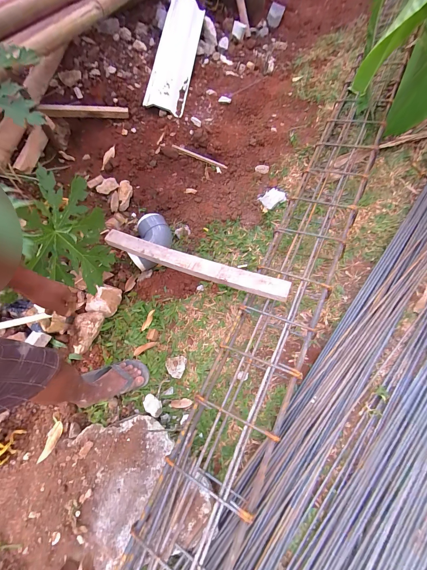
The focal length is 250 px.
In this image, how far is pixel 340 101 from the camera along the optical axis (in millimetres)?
1171

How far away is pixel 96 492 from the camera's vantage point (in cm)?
70.8

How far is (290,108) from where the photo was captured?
1.309 meters

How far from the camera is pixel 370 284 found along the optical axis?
886 millimetres

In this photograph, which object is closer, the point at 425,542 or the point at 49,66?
the point at 425,542

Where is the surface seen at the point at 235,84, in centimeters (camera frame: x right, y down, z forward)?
(12.5, -114.2, 143.7)

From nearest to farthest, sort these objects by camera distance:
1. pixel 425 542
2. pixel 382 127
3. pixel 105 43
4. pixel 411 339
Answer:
pixel 425 542 < pixel 411 339 < pixel 382 127 < pixel 105 43

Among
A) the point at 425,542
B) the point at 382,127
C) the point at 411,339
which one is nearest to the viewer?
the point at 425,542

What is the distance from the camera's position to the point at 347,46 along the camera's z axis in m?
1.373

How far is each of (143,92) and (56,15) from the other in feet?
1.291

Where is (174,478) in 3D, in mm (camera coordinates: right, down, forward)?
(-104, 522, 683)

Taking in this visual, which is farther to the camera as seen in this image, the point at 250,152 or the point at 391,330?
the point at 250,152

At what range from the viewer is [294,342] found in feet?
2.884

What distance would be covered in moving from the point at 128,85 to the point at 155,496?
163.9 cm

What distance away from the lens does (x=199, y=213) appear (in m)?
1.123

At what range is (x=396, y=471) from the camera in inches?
26.93

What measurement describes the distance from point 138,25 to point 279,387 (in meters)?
1.919

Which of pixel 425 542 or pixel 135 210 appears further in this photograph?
pixel 135 210

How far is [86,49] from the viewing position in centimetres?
118.4

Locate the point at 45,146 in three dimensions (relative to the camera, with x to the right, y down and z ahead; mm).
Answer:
(-773, -639, 1165)

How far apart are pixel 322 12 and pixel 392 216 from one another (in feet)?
5.481

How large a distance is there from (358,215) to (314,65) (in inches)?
38.46

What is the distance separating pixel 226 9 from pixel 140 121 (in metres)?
1.000
